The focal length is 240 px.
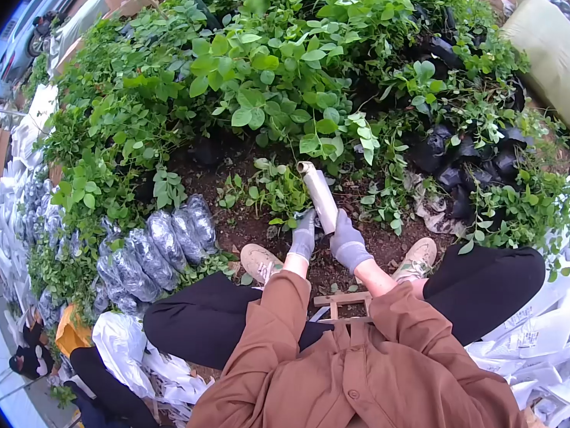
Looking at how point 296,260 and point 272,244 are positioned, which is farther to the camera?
point 272,244

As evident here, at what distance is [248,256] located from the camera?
0.708 meters

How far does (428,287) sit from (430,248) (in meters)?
0.157

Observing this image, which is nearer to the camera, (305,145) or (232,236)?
(305,145)

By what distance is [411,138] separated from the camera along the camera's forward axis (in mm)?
638

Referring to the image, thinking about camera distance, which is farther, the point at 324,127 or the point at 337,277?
the point at 337,277

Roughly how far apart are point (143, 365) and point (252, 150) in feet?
3.644

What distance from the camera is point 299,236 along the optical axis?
547mm

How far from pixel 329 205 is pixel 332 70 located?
355 millimetres

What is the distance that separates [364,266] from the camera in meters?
0.445

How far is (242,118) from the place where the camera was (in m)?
0.411

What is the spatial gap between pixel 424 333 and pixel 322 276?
0.424m

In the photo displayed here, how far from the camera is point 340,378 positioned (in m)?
0.216

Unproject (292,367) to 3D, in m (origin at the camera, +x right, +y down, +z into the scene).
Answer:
(0.005, 0.200, 0.263)

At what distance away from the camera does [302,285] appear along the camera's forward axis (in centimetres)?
44.9

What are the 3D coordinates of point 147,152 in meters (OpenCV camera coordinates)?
(-0.383, -0.169, 0.558)

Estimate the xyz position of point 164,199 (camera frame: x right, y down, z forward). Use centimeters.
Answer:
(-35.3, -4.6, 62.7)

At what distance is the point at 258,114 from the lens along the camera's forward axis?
1.409 feet

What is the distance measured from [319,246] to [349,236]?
22.0 centimetres

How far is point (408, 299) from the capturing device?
1.168 feet

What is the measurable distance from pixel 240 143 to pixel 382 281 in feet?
2.046
